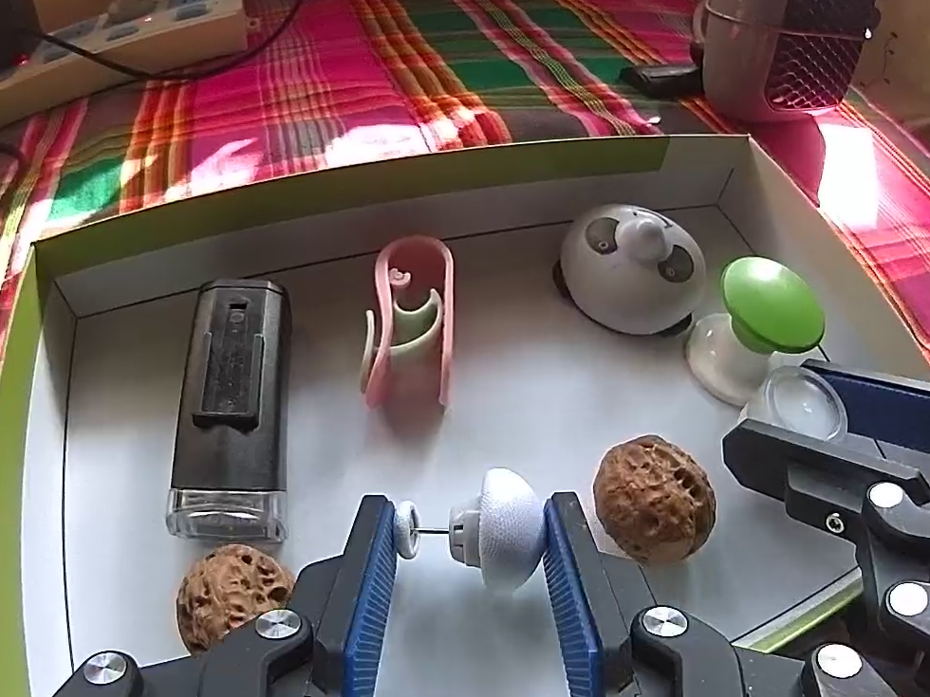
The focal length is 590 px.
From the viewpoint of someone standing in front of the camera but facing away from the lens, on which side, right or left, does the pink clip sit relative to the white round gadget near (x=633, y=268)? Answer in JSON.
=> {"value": "left"}
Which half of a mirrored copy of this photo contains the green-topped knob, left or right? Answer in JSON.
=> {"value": "left"}
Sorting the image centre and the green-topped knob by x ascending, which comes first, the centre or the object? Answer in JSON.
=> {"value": "the centre"}
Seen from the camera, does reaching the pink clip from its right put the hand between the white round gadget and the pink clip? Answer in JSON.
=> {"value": "yes"}
